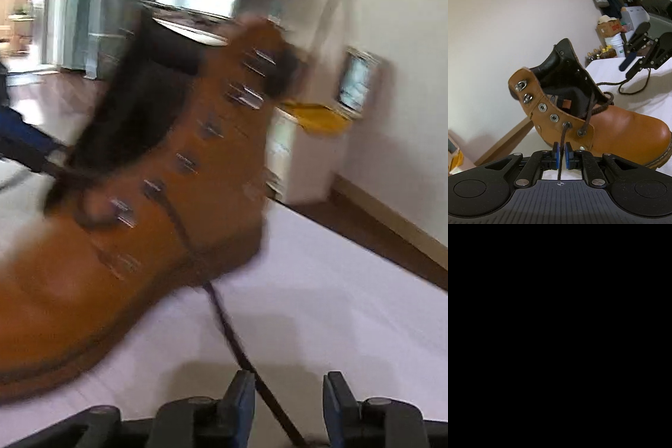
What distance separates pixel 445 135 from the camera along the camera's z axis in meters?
1.458

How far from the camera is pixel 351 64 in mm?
1743

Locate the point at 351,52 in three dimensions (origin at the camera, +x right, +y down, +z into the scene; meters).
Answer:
(0.518, -0.744, 1.729)

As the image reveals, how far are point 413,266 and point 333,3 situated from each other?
1.211 m

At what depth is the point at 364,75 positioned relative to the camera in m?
1.686

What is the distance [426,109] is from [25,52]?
155.55 inches

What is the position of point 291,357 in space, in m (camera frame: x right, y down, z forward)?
(0.041, 0.083, 0.264)

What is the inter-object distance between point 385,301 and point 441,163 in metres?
1.394

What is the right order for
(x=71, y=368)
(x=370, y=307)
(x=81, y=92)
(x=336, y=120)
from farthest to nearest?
(x=81, y=92), (x=336, y=120), (x=370, y=307), (x=71, y=368)

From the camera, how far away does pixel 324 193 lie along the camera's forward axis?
6.275ft

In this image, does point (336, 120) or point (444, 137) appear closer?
point (444, 137)

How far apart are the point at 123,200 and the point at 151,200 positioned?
1.6cm

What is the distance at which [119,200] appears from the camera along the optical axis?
24.5cm

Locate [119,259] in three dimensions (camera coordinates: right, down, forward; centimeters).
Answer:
(-5.9, 1.9, 24.7)

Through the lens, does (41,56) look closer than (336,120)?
No

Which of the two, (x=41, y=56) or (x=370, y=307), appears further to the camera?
(x=41, y=56)

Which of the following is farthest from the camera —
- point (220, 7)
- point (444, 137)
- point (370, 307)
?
point (220, 7)

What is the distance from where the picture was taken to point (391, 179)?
1715mm

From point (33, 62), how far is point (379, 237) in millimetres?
3433

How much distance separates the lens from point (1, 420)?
0.198 metres

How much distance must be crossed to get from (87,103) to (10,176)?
255.9cm

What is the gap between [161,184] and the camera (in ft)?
0.814

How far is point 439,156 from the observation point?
1501 millimetres
